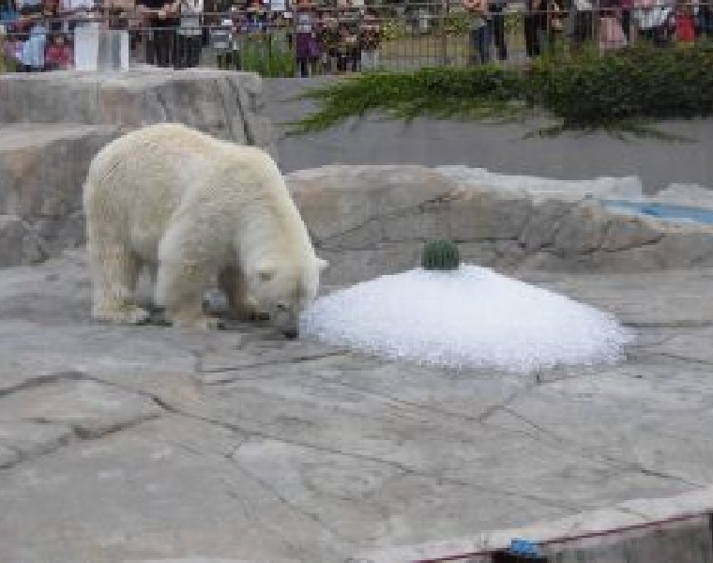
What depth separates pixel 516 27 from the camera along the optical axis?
16031mm

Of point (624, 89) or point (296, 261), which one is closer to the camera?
point (296, 261)

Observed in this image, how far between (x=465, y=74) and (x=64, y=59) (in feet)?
14.2

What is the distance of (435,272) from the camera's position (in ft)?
26.2

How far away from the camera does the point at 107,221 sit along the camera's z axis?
8375 millimetres

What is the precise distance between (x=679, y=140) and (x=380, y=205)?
5738 millimetres

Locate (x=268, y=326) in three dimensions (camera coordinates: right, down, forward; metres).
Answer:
(-0.50, 0.26, 8.22)

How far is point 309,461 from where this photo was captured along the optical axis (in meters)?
5.71

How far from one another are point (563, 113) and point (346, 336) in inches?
339

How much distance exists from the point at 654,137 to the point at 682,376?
28.4ft

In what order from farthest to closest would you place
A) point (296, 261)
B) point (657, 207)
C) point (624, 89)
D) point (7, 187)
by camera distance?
point (624, 89) > point (657, 207) > point (7, 187) > point (296, 261)

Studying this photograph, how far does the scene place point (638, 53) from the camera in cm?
1542

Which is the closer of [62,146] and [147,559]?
[147,559]

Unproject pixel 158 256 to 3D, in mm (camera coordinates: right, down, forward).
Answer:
(-1128, -141, 8164)

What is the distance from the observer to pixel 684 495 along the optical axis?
17.3 ft

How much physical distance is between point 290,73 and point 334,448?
11.1 meters

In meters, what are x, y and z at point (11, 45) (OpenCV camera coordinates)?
(-3.64, -2.49, 15.16)

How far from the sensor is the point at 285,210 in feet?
25.4

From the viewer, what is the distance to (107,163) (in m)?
8.34

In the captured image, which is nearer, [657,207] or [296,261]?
[296,261]

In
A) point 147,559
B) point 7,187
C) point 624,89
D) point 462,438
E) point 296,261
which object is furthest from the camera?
point 624,89

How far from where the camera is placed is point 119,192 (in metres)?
8.29

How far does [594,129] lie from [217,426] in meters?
10.3
